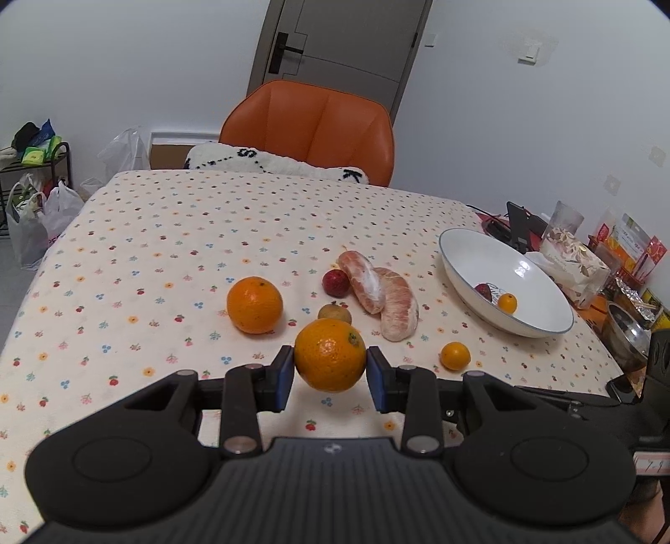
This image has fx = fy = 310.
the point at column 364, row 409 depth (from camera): 19.6 cm
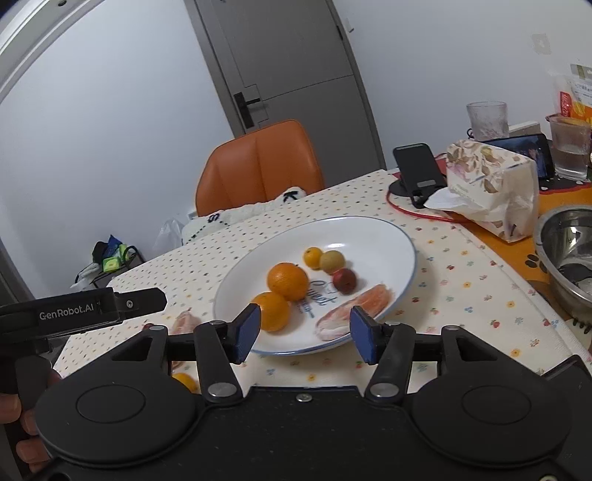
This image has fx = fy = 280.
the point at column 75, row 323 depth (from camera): 10.9 cm
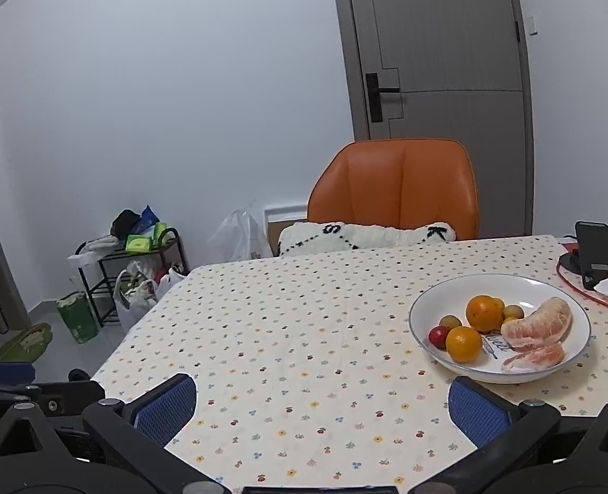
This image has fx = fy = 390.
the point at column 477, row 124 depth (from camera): 170.7 cm
